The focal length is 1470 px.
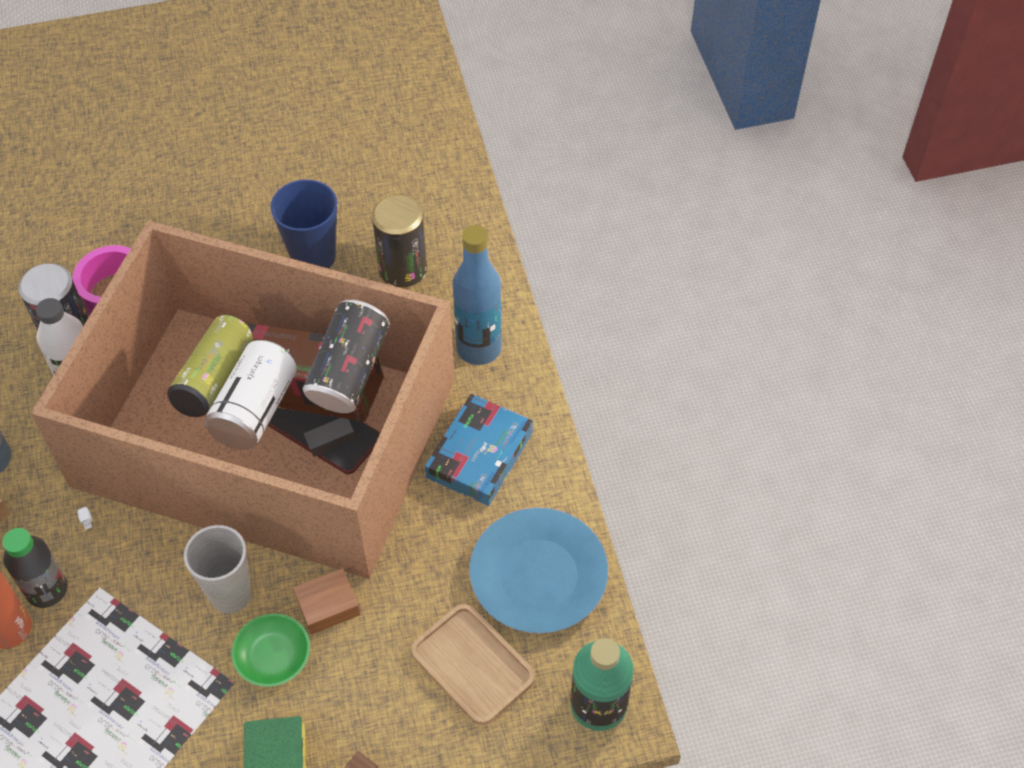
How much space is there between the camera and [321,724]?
1647 millimetres

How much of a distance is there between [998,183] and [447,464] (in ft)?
6.617

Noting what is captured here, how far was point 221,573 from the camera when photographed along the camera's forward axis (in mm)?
1732

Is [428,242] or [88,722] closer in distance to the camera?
[88,722]

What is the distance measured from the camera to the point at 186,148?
2126 millimetres

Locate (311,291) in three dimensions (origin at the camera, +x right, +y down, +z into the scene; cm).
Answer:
(-24.9, -11.5, 182.0)

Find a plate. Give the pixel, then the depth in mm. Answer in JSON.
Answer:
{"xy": [538, 570], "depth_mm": 1747}

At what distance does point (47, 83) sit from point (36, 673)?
0.950 metres

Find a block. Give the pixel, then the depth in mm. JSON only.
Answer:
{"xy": [327, 601], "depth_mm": 1699}

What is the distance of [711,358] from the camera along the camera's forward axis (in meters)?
3.070

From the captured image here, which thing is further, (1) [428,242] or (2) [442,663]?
(1) [428,242]

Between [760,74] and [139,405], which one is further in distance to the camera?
[760,74]

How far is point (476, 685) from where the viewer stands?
166.8 cm

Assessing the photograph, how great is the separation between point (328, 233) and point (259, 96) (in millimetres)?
365

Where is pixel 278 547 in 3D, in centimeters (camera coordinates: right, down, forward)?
(-28.0, 19.6, 175.7)

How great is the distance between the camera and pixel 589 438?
296.3 centimetres

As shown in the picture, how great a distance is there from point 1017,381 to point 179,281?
186.6 cm

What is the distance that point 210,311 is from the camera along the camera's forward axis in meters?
1.940

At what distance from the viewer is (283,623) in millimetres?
1702
